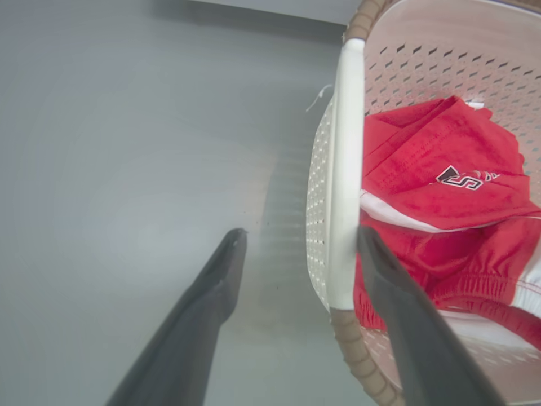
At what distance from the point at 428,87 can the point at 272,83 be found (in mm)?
145

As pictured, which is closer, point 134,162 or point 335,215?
point 335,215

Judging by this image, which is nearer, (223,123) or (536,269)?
(536,269)

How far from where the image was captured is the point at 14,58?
0.27 metres

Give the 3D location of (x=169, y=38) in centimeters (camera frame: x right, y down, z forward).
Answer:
(-9.5, -15.7, 27.9)

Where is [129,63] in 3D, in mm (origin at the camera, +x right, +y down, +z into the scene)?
(-129, -128, 273)

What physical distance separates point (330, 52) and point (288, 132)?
9.9 cm

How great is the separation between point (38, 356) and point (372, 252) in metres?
0.30

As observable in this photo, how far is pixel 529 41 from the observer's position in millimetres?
166

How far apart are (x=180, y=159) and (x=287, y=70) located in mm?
138

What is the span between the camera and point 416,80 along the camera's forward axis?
0.21 meters

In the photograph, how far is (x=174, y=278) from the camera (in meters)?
0.26

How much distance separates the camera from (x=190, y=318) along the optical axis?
0.226 ft

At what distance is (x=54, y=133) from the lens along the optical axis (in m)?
0.26

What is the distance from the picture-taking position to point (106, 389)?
23.5cm

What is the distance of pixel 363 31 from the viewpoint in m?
0.12

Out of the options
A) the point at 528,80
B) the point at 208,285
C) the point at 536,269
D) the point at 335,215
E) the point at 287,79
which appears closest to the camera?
the point at 208,285

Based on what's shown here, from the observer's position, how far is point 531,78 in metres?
0.20

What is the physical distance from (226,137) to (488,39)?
220 mm

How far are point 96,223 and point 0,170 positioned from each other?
92 mm

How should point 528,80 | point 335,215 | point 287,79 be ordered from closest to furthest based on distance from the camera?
point 335,215 < point 528,80 < point 287,79

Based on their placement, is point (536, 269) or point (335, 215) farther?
point (536, 269)

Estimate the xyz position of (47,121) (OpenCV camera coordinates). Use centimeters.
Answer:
(-19.4, -7.1, 26.3)
